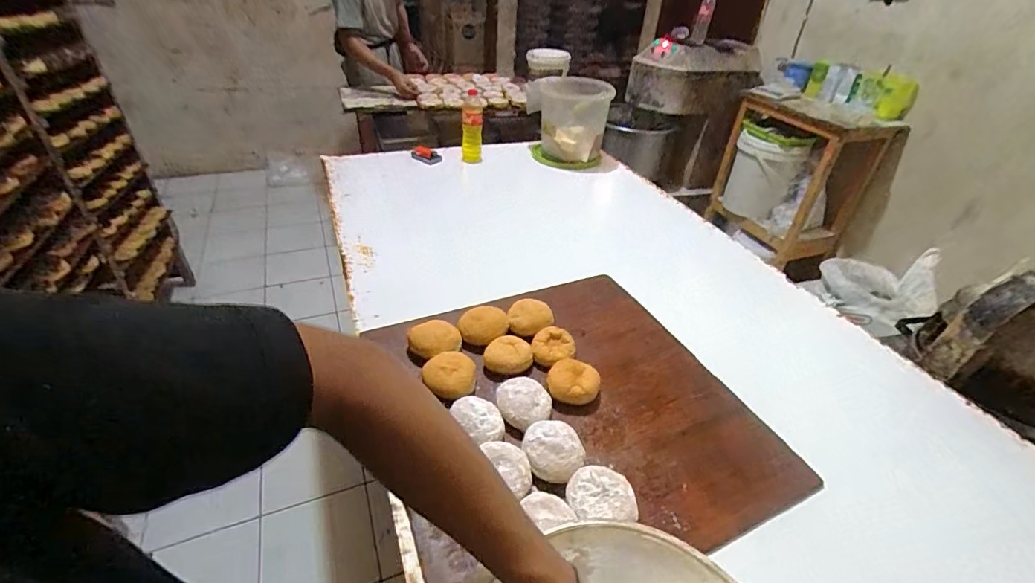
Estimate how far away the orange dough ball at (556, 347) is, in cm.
84.6
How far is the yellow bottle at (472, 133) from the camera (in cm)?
156.0
